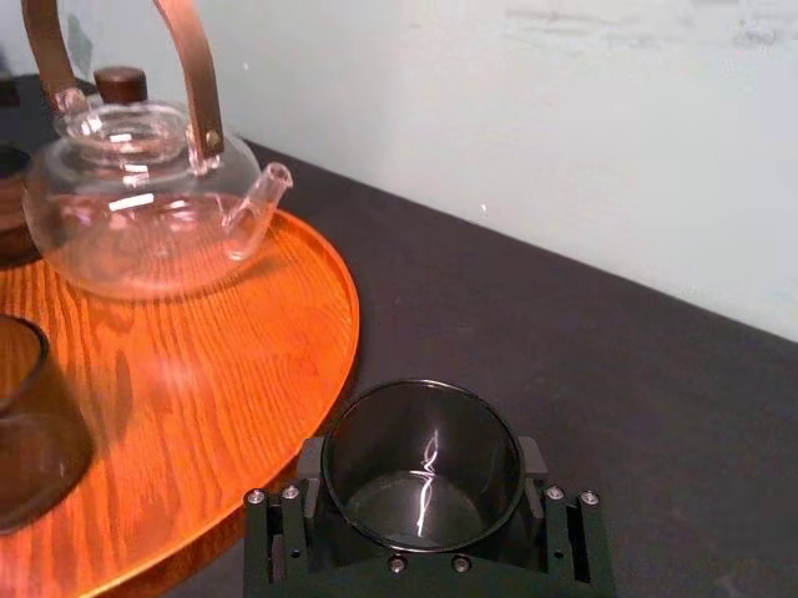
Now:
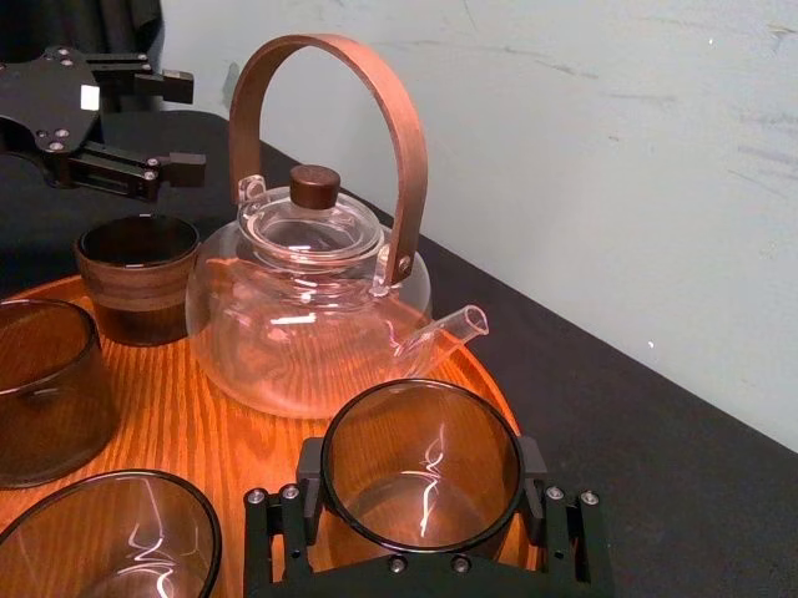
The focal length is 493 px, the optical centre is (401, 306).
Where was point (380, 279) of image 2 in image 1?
[194, 155]
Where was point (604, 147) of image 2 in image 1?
[409, 34]
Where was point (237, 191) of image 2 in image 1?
[56, 105]
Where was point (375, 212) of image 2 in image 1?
hidden
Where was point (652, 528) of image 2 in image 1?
[469, 332]
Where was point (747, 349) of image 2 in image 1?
[550, 191]
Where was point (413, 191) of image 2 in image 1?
[196, 65]
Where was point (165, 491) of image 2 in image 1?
[5, 331]
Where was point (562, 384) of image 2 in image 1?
[404, 248]
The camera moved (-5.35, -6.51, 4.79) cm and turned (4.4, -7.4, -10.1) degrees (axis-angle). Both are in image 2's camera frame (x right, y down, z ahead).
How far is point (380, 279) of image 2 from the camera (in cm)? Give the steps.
In image 1: (194, 155)
Lens distortion: small
With the camera's turn undone = (194, 155) rotated by (-4.4, 7.4, 10.1) degrees = (293, 174)
Shift in y = 174 - 279 = -105 px
Pixels from centre = 174 - 306 = -132 px
Depth = (focal length × move down - pixels from centre × move ahead) / shift = (493 × (-6.51) - (-132) × 4.79) / (-105) = (-3209.43 - (-632.28)) / (-105) = -2577.15 / (-105) = 24.5 cm
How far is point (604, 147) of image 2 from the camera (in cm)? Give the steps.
In image 1: (409, 34)
Lens distortion: small
With the camera's turn undone = (409, 34) rotated by (-4.4, 7.4, 10.1) degrees = (515, 88)
Shift in x = 515 - 604 = -89 px
Pixels from centre = 515 - 401 = 114 px
Depth = (focal length × move right - pixels from centre × move ahead) / shift = (493 × (-5.35) - 114 × 4.79) / (-89) = (-2637.55 - 546.06) / (-89) = -3183.61 / (-89) = 35.8 cm
